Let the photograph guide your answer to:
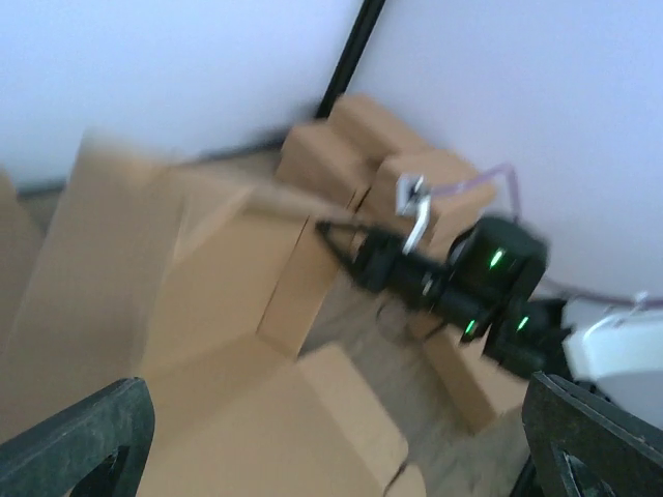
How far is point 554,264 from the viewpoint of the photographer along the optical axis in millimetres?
730

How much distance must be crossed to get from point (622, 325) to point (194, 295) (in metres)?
0.38

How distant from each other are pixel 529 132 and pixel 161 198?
2.196 ft

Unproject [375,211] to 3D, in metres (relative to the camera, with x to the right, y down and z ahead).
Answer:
(0.068, -0.069, 0.694)

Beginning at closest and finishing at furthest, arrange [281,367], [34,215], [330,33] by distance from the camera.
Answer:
1. [281,367]
2. [34,215]
3. [330,33]

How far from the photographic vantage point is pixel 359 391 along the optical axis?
20.78 inches

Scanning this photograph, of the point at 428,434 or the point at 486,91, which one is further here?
the point at 486,91

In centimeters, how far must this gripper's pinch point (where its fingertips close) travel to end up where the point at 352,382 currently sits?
45.8

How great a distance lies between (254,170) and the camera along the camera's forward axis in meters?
0.77

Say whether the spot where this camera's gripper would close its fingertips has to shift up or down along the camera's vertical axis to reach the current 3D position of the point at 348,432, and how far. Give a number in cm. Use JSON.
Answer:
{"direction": "down", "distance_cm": 17.7}

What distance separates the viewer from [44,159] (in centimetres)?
56.7

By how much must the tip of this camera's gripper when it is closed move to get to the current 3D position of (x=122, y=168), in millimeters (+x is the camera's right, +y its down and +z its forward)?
(-109, -77, 109)

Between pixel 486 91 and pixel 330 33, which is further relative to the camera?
pixel 330 33

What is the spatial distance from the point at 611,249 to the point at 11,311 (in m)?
0.84

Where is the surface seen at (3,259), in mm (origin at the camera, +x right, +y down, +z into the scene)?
(-390, 8, 471)

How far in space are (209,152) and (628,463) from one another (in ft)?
2.66

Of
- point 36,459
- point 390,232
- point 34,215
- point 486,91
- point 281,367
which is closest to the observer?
point 36,459

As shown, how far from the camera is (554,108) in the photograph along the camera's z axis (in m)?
0.66

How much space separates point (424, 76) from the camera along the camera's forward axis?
0.78 metres

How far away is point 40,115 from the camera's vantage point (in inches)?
20.51

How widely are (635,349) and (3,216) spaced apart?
0.70 m

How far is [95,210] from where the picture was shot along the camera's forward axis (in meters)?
0.20

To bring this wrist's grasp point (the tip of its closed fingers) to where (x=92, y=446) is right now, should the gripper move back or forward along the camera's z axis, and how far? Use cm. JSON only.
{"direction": "back", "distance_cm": 2.2}

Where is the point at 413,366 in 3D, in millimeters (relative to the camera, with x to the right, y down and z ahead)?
(117, 171, 608)

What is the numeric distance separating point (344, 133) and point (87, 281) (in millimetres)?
640

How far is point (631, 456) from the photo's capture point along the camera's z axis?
6.1 centimetres

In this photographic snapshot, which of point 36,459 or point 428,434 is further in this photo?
point 428,434
